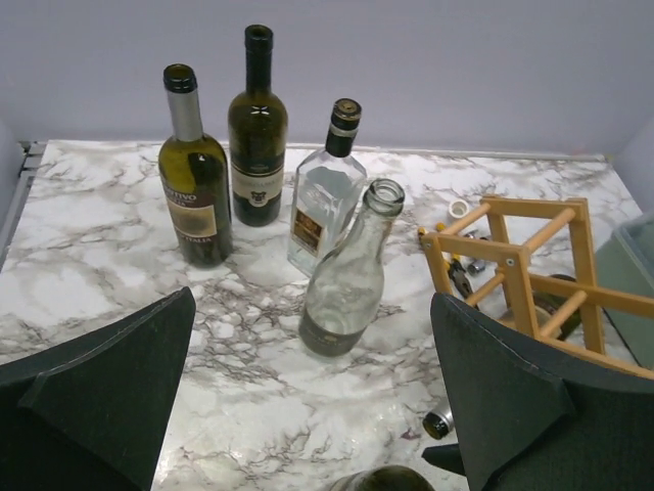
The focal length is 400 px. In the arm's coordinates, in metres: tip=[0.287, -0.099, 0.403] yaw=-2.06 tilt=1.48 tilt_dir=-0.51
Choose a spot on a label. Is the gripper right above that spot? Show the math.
Label: pixel (258, 178)
Where the gripper would land: (269, 452)
Offset right in the picture ≈ -0.046 m
Offset up in the picture ≈ 0.312 m
Picture right, in the arm's axes = (cos(yaw), sin(yaw)) = (cos(-2.06), sin(-2.06)) = (-0.470, -0.883)
Picture up, in the arm's axes = (-sin(yaw), cos(yaw)) = (0.883, -0.470)
Move = offset right · picture right + offset up · picture up = -0.046 · (-0.470, -0.883) + 0.312 · (0.883, -0.470) = (0.297, -0.106) m
Target = tip + move = (0.287, -0.099) + (0.297, -0.106) = (0.584, -0.205) m
Distance to move = √(0.297² + (-0.106)²) = 0.315 m
Lined up (within 0.02 m)? 0.315 ≥ 0.02, so no
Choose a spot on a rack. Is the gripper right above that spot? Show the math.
Rack: pixel (587, 297)
Where the gripper would land: (269, 452)
Offset right in the picture ≈ 0.349 m
Offset up in the picture ≈ 0.149 m
Picture right, in the arm's axes = (cos(yaw), sin(yaw)) = (cos(-2.06), sin(-2.06)) = (-0.470, -0.883)
Picture up, in the arm's axes = (-sin(yaw), cos(yaw)) = (0.883, -0.470)
Move = offset right · picture right + offset up · picture up = 0.349 · (-0.470, -0.883) + 0.149 · (0.883, -0.470) = (-0.032, -0.378) m
Target = tip + move = (0.287, -0.099) + (-0.032, -0.378) = (0.255, -0.477) m
Distance to move = √((-0.032)² + (-0.378)²) = 0.379 m
Lined up (within 0.02 m)? 0.379 ≥ 0.02, so no
